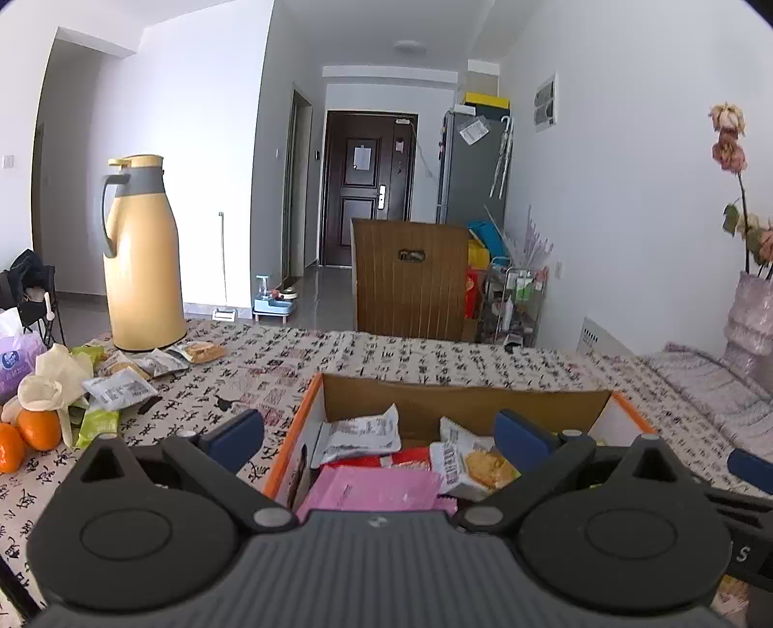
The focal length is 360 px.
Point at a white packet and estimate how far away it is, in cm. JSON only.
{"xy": [360, 432], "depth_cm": 31.3}
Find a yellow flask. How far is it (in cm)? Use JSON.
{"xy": [143, 255], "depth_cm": 45.4}
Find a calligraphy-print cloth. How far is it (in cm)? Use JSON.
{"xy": [435, 360], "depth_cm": 55.6}
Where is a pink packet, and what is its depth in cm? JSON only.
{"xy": [372, 488], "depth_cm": 21.9}
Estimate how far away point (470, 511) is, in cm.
6.1
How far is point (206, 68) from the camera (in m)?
2.055
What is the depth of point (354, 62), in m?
3.488
